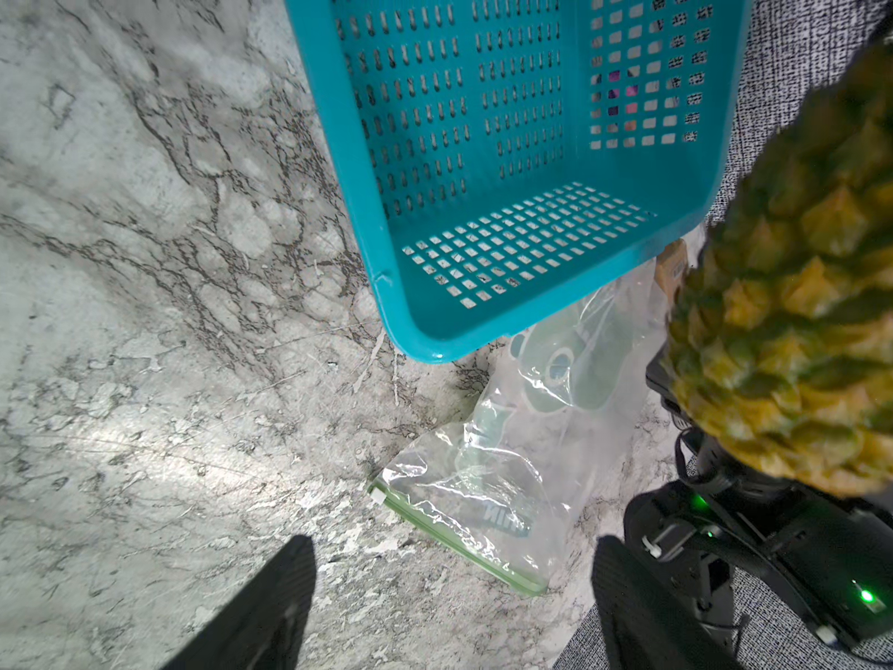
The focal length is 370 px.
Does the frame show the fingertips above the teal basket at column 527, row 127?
No
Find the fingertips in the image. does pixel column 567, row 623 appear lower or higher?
Lower
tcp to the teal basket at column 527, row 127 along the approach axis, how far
25.7 cm
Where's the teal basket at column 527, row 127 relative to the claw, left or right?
Right
